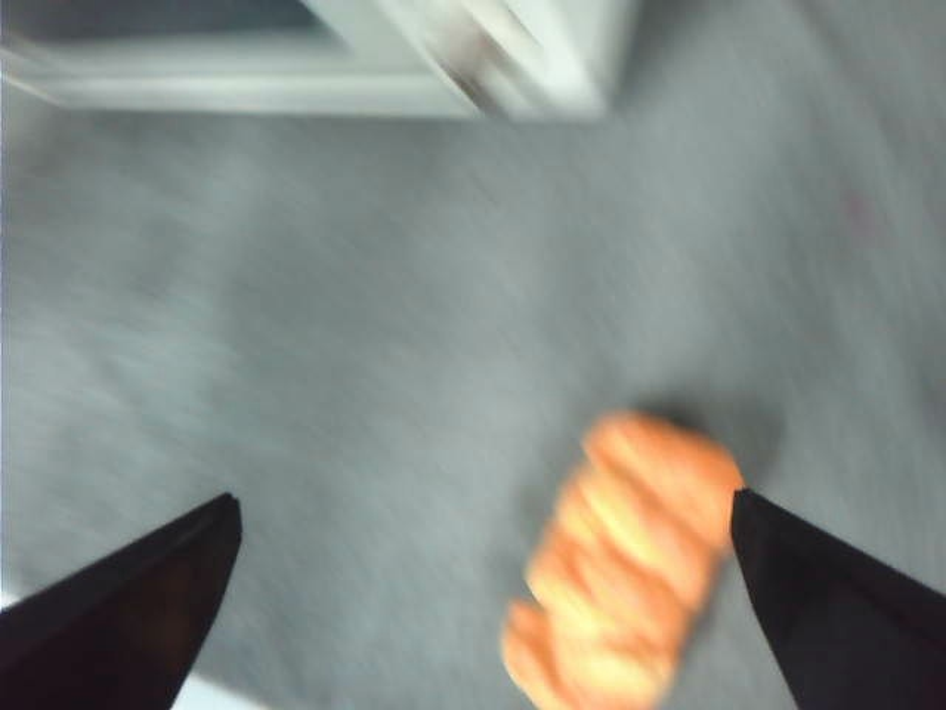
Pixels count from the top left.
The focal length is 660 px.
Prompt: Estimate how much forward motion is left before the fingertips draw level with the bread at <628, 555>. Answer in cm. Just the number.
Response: 8.5

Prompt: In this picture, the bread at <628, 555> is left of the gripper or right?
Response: right

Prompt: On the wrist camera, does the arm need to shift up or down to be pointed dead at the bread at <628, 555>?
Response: down

